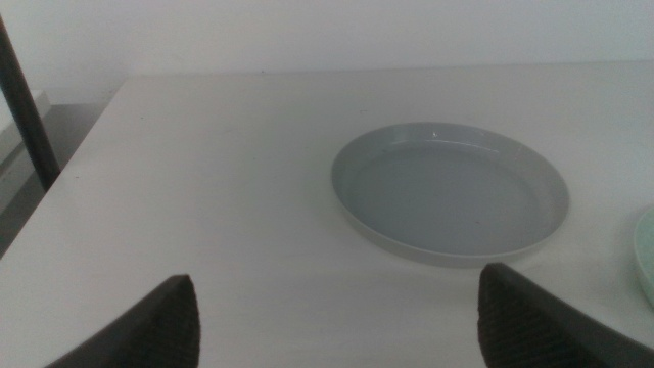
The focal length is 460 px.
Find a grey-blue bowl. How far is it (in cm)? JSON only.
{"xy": [450, 191], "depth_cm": 38.3}
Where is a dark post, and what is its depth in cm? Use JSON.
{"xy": [26, 102], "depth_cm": 37.5}
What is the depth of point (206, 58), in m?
0.580
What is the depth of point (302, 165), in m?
0.421
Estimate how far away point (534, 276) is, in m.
0.304
